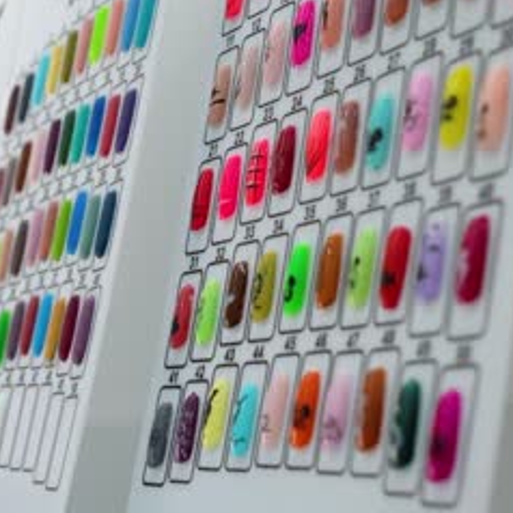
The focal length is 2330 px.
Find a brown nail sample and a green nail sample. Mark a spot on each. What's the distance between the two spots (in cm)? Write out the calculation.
Brown nail sample: pixel (371, 410), depth ≈ 68.2 cm
Green nail sample: pixel (406, 425), depth ≈ 66.5 cm
Difference in the image plane ≈ 0.8 cm
Depth difference = 68.2 − 66.5 = 1.7 cm
Straight-line distance = √(difference in the image plane² + depth difference²) = √(0.8² + 1.7²) = 1.9 cm
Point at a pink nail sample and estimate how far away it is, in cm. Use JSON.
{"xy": [445, 438], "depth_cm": 64.7}
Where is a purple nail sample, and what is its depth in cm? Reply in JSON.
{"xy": [432, 264], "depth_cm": 67.3}
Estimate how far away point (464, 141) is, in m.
0.673
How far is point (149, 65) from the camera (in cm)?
87.4
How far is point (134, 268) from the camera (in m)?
0.870
